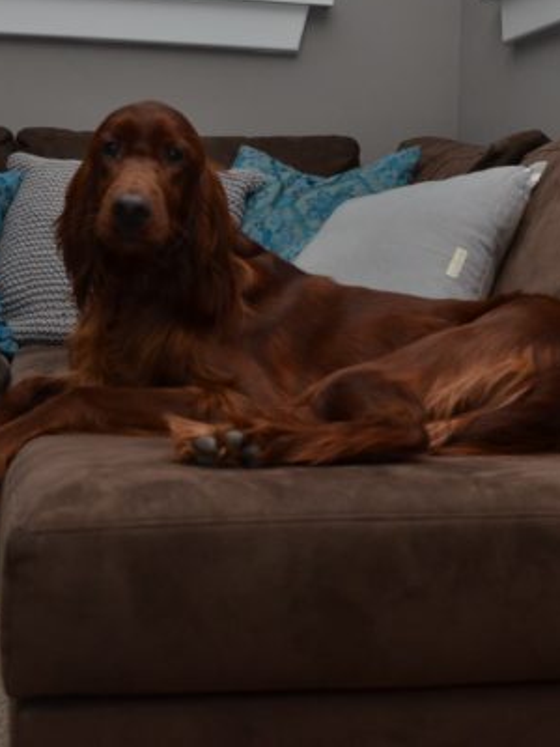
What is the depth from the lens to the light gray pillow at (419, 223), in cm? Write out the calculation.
Edges: (294, 259), (524, 212)
True size across the line of sight ≈ 36.5 cm
Size in pixels = √((524 − 294)² + (259 − 212)²) = 235 px
Focal length ≈ 1490 px
Distance from the camera = focal length × true size / size in pixels = 1490 × 36.5 / 235 = 231.4 cm
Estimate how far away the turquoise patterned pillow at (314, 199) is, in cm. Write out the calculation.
Edges: (231, 166), (416, 167)
True size across the line of sight ≈ 37.6 cm
Size in pixels = √((416 − 231)² + (167 − 166)²) = 185 px
Distance from the camera = focal length × true size / size in pixels = 1490 × 37.6 / 185 = 302.8 cm
